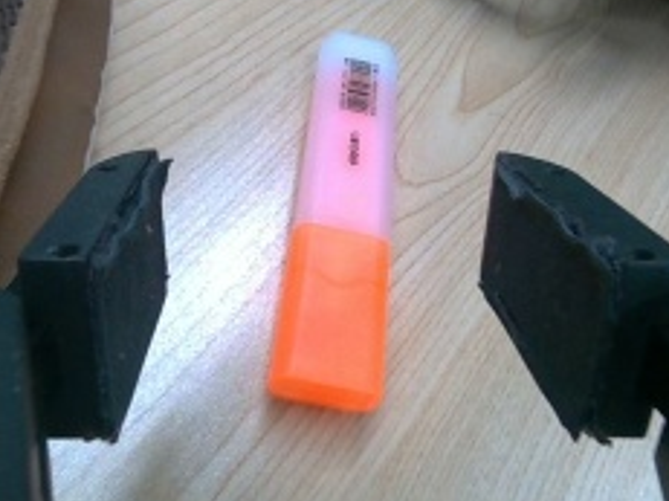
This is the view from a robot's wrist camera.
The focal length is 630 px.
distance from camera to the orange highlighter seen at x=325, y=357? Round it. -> 5 inches
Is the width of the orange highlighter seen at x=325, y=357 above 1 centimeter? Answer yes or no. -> yes
